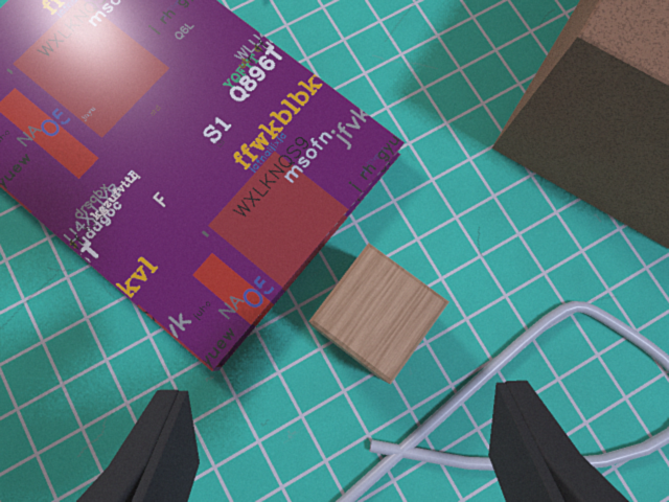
(1) Pick whichever of the block at 378,313 and the book is closer to the fingertips.
Solution: the block
(2) Determine whether the gripper is lined up with the spot at 314,194 to a tolerance of 30 millimeters. True or false?
Solution: true
(3) Relative to the fingertips, is the spot at 520,247 or the spot at 256,227 nearer?
Solution: the spot at 256,227
